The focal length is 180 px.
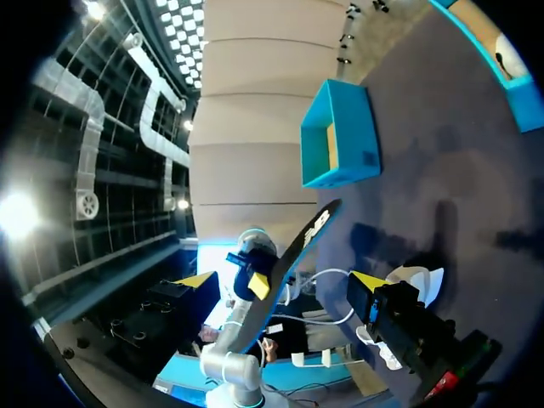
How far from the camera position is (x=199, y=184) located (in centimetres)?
184.0

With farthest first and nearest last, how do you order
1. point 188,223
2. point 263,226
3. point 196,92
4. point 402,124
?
1. point 188,223
2. point 196,92
3. point 263,226
4. point 402,124

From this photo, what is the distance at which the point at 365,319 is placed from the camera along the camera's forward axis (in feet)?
0.283

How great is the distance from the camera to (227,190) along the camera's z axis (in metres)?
1.900

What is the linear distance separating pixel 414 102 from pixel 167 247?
622.7cm

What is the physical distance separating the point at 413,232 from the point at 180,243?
640.1 cm

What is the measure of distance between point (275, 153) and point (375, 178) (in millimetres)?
1501

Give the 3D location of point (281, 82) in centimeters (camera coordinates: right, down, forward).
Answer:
(-2.8, -157.4, 182.9)

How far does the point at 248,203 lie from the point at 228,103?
1.263 meters

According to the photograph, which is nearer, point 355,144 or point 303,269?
point 355,144

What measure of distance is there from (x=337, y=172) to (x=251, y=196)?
1588 mm

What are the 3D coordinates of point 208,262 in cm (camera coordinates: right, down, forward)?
(-84.4, 59.3, 182.2)

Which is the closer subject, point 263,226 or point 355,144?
point 355,144

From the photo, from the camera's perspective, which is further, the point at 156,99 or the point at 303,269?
the point at 156,99

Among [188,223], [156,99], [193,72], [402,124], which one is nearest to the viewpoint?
[402,124]

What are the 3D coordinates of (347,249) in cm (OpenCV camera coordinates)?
(24.8, 15.8, 66.2)

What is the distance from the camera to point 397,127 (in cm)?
35.2

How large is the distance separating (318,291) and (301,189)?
1.233m

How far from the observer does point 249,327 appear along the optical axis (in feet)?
0.644

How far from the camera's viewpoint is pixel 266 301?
0.677ft

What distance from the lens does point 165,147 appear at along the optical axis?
13.469ft

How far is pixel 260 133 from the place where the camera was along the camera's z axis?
5.860ft

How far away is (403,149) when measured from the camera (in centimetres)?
34.7
